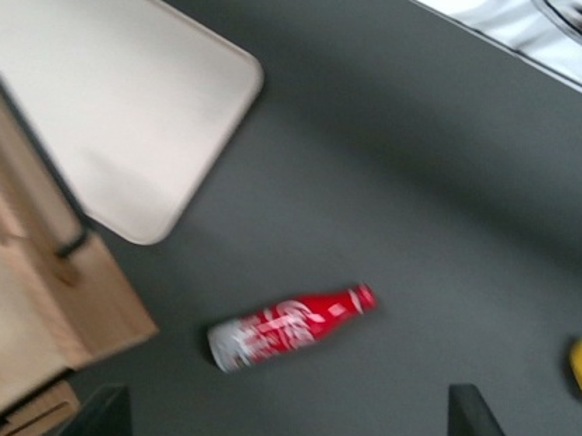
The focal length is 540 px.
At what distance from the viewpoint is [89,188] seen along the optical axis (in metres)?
0.669

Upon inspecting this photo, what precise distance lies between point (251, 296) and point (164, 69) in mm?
300

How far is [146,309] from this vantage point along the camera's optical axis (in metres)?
0.656

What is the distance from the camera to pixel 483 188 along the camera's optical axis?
0.646 metres

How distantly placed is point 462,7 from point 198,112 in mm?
353

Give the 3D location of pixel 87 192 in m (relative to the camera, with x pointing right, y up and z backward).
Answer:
(-0.247, 0.031, -0.669)

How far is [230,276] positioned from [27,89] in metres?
0.345

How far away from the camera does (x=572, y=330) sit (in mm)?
630

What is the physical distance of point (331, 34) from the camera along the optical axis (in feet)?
2.186

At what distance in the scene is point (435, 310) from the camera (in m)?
0.640

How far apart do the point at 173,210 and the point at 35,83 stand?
0.237 meters

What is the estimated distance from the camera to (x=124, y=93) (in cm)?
67.5

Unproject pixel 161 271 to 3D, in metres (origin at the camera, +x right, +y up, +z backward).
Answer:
(-0.155, -0.064, -0.659)

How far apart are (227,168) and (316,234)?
13.4 centimetres

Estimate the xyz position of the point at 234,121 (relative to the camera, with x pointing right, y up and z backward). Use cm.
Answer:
(-6.8, 11.9, -66.5)

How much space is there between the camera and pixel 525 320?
0.634 m

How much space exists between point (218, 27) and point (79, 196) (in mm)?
270

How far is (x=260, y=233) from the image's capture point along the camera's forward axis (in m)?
0.656
